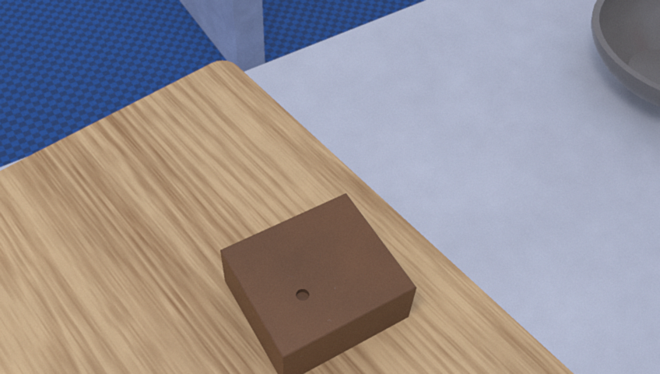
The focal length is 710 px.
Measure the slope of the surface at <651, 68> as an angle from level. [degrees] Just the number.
0
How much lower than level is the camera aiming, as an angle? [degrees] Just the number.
52
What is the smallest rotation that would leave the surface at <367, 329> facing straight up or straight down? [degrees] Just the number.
90
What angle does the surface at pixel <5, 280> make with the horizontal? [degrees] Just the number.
0
